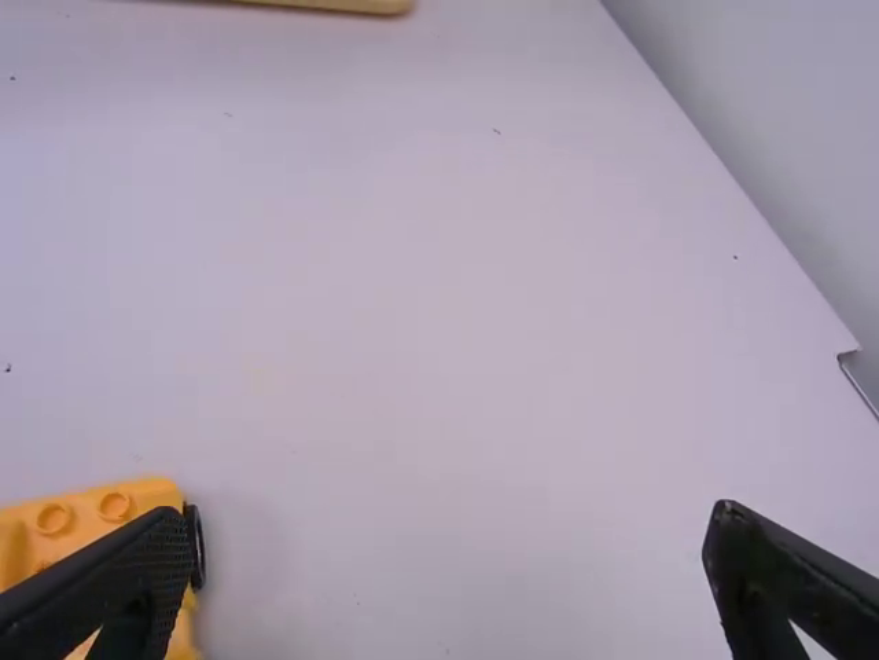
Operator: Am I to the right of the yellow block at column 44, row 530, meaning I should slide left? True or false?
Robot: true
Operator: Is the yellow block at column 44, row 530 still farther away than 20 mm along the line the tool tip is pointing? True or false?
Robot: true
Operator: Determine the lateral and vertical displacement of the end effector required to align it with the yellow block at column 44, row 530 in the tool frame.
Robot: 116 mm left, 45 mm down
